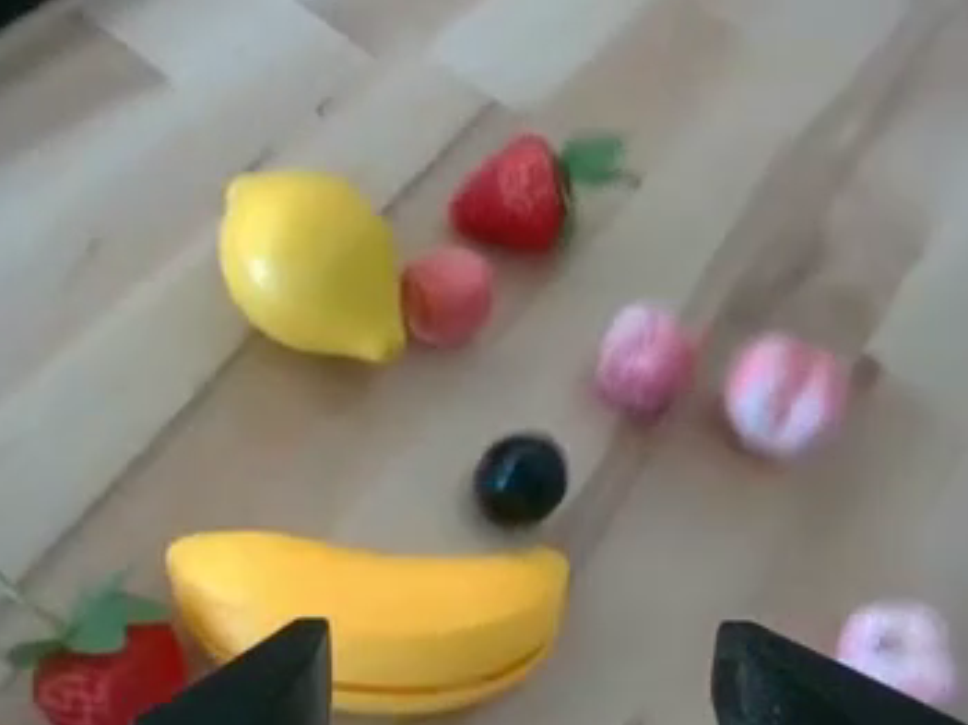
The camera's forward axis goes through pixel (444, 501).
From the gripper's fingertips, what is the position of the banana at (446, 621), in metres? Axes: x right, y down, z forward.

(-0.010, 0.007, 0.087)

If the gripper had to move its fingertip point to the lemon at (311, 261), what x, y, z displacement in metres along the camera axes (x right, y down, z forward) would that be?

(-0.043, -0.078, 0.111)

